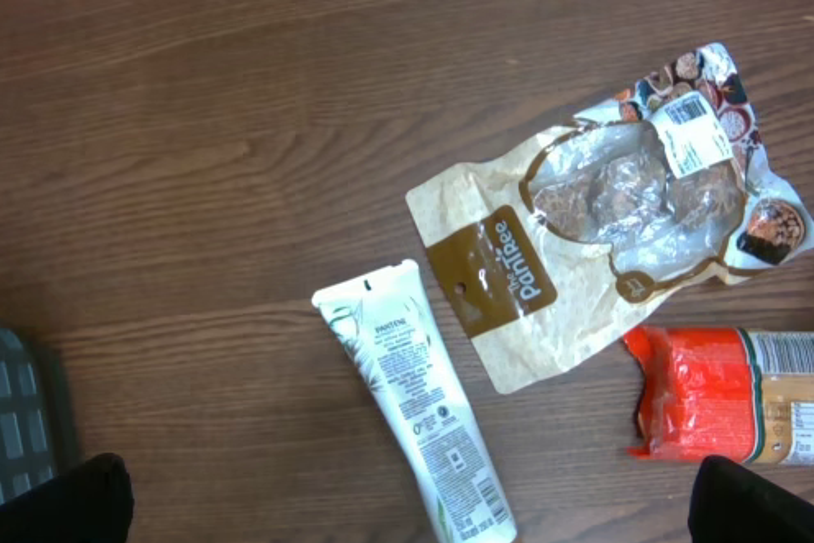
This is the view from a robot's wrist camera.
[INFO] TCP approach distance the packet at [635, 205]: 10 in
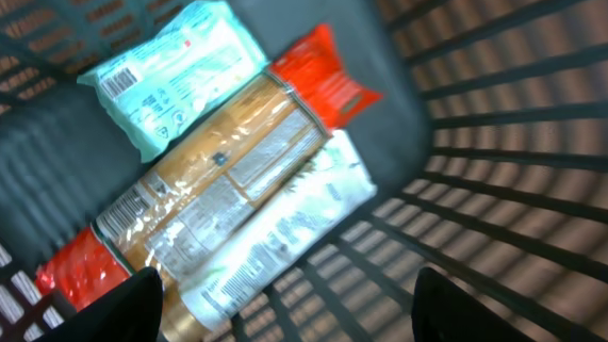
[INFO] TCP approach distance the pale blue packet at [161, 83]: 8 in
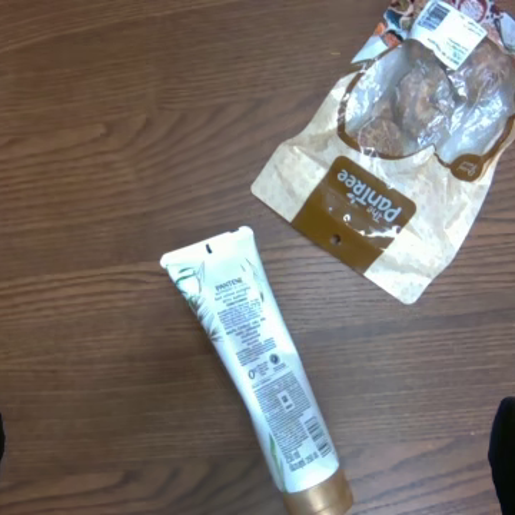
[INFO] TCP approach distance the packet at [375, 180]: 11 in
